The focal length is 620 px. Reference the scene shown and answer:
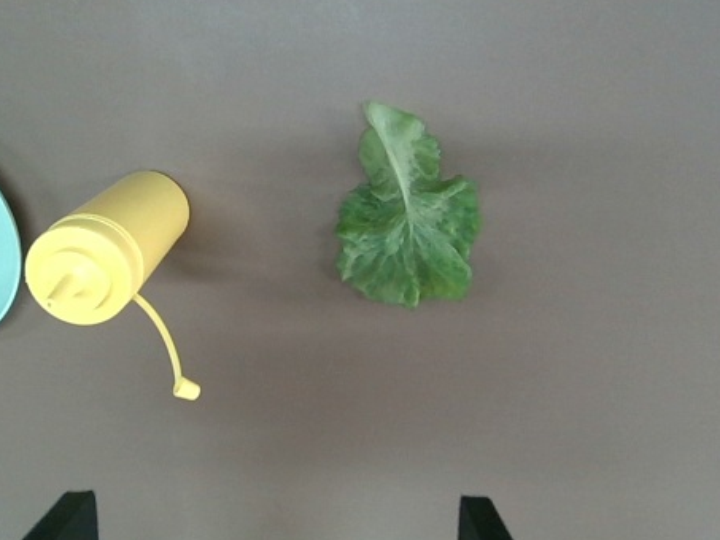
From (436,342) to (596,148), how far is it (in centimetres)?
20.5

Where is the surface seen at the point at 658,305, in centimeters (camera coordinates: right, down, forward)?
(25.4, 3.1, 53.7)

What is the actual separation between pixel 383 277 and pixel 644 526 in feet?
1.25

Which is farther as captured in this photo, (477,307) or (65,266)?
(477,307)

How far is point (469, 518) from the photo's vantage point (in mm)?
136

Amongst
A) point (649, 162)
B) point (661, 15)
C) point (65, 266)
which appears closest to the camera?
point (65, 266)

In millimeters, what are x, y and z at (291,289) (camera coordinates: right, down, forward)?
(-59, 17, 528)

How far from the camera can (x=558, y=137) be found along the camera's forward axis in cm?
48.7

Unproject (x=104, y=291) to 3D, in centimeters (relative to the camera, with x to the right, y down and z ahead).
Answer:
(-14.5, 1.2, 34.1)

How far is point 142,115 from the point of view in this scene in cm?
47.5

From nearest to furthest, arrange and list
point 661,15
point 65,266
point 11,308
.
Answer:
1. point 65,266
2. point 661,15
3. point 11,308

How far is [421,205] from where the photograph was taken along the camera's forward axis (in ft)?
1.58

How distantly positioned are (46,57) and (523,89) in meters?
0.36

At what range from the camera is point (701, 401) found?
1.872 feet

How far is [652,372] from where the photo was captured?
1.836ft

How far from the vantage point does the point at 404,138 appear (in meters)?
0.46

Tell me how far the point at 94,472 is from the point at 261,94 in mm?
403

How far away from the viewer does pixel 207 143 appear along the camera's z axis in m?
0.48

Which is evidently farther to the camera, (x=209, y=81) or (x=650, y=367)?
(x=650, y=367)

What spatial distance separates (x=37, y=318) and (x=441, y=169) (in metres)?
0.38

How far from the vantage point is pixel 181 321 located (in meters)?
0.54

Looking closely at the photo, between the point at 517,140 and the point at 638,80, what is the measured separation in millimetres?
96
